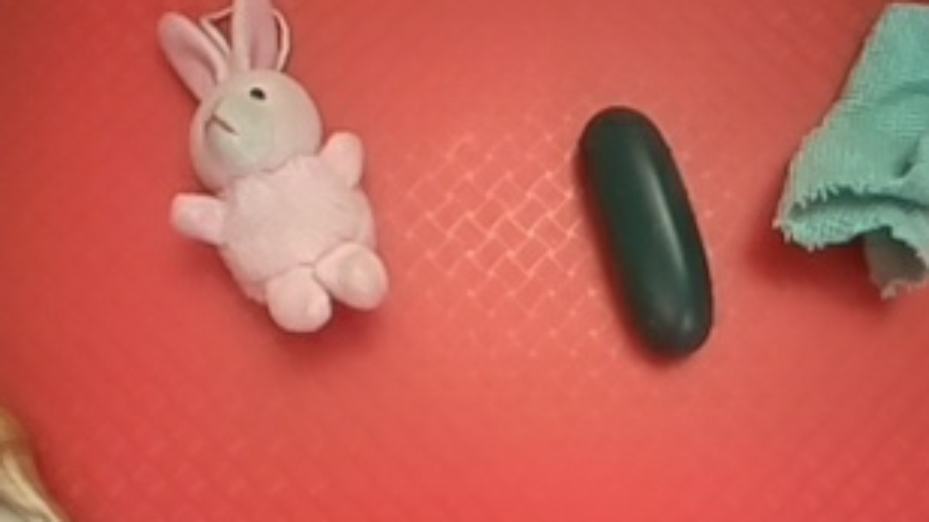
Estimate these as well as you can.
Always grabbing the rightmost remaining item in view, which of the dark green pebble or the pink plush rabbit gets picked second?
The pink plush rabbit

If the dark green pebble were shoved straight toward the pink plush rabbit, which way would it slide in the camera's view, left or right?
Left

